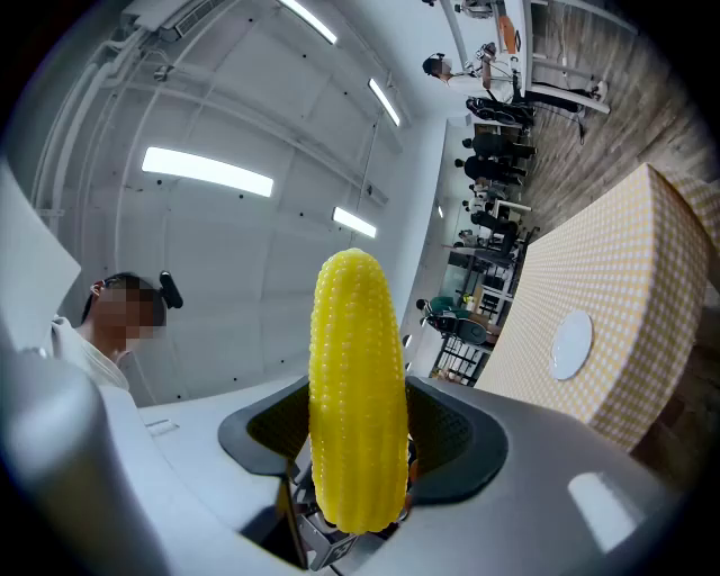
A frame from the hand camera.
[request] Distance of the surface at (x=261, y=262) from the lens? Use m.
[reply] 2.466m
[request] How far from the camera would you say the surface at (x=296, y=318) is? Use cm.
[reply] 339.9cm
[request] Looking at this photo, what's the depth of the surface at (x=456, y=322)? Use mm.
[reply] 2246mm
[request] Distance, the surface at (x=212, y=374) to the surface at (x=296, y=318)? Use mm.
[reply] 1882mm
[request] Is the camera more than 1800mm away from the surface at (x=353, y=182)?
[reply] yep
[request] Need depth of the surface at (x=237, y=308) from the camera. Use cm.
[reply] 234.3cm
